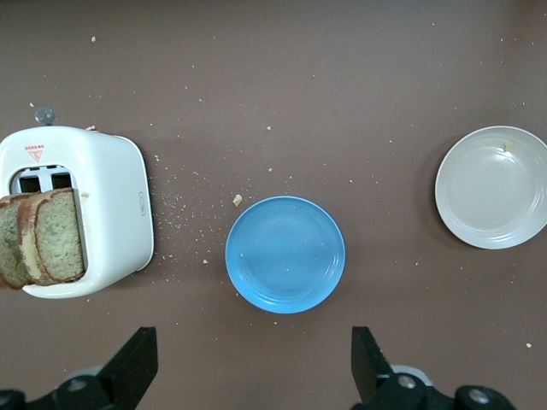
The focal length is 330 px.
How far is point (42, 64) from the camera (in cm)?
55.7
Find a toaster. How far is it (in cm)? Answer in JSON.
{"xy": [43, 158], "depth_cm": 40.7}
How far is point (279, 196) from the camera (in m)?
0.542
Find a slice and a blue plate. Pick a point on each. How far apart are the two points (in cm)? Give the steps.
Slice: at (48, 237), depth: about 36.8 cm
Blue plate: at (285, 251), depth: about 56.4 cm
Gap in the image plane: about 27.5 cm
Depth gap = 56.4 - 36.8 = 19.6 cm
Total distance = sqrt(gap in the image plane^2 + depth gap^2) = sqrt(27.5^2 + 19.6^2) = 33.8 cm
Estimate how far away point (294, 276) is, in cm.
56.6
